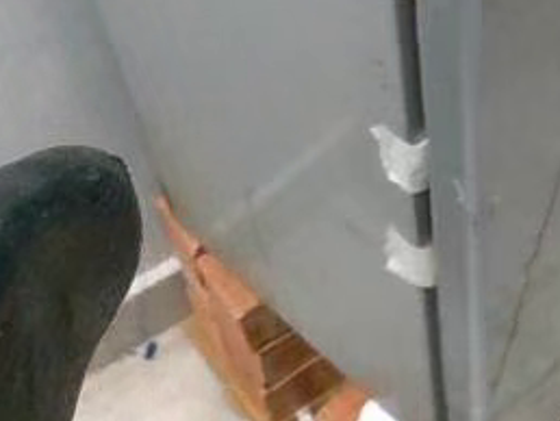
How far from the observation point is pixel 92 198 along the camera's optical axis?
3.58 inches

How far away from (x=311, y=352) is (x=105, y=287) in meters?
0.84

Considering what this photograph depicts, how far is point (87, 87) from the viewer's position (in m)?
0.86

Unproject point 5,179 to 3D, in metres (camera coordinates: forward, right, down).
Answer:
(0.085, -0.026, -0.003)

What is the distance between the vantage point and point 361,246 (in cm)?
55.3

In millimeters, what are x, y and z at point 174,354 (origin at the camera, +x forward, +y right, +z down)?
(1055, -121, 167)

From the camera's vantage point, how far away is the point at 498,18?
0.36 m

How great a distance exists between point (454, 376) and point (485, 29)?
0.27 meters

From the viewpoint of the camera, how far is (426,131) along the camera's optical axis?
0.42 m

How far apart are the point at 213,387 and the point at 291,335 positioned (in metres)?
0.17

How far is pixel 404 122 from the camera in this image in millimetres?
427

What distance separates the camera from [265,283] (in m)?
0.78

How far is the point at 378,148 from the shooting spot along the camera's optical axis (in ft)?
1.51

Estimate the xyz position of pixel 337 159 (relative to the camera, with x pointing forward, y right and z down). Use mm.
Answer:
(510, 33, -30)

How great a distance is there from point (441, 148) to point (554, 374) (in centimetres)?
26.8

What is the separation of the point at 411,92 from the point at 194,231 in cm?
49.2

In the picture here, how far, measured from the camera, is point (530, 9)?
375 millimetres
